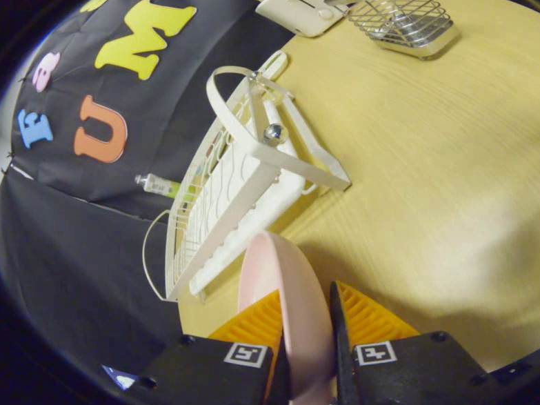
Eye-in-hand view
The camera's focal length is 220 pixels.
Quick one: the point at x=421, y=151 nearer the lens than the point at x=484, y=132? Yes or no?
No.

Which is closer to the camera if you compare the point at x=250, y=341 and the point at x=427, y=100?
point at x=250, y=341

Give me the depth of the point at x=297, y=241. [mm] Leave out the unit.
207

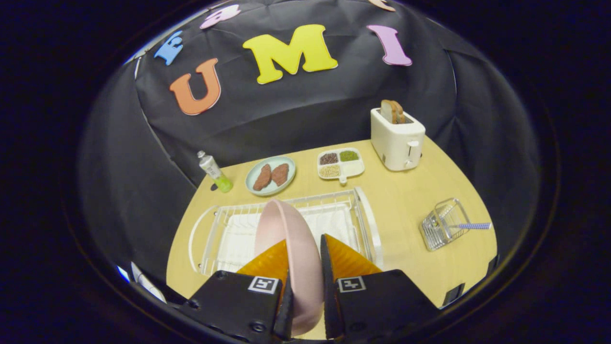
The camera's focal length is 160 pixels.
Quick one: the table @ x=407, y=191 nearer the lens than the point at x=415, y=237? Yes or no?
No.

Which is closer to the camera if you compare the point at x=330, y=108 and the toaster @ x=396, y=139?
toaster @ x=396, y=139

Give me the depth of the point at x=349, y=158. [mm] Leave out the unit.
560

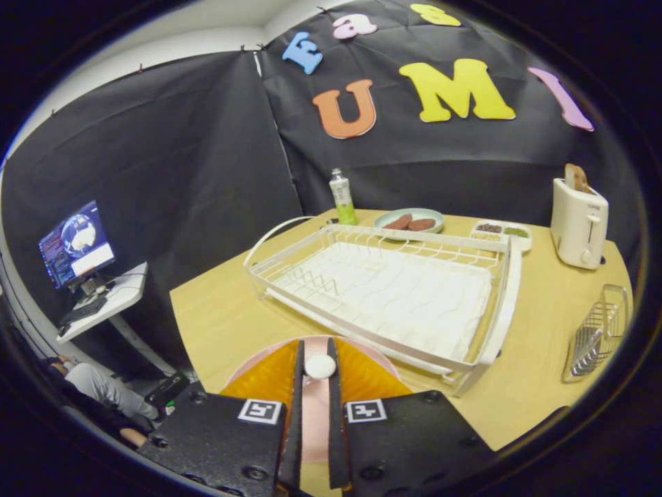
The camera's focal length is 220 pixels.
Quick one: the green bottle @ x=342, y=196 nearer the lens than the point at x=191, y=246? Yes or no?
Yes.

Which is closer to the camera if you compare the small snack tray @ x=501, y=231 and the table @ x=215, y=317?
table

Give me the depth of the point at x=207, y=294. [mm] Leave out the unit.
493

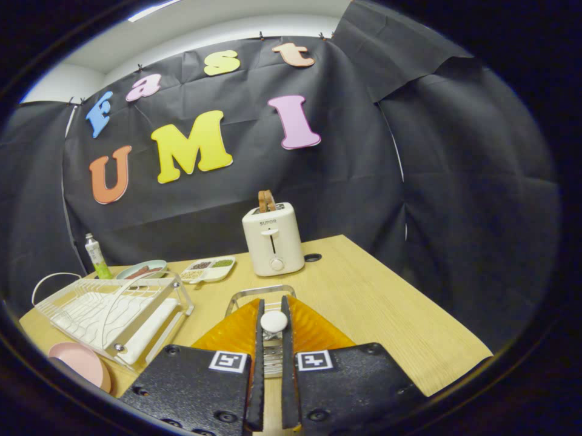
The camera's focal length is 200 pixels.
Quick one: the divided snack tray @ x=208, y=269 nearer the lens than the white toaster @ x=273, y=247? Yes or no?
No.

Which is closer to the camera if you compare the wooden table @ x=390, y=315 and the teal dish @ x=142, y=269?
wooden table

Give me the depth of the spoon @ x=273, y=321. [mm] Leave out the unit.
99

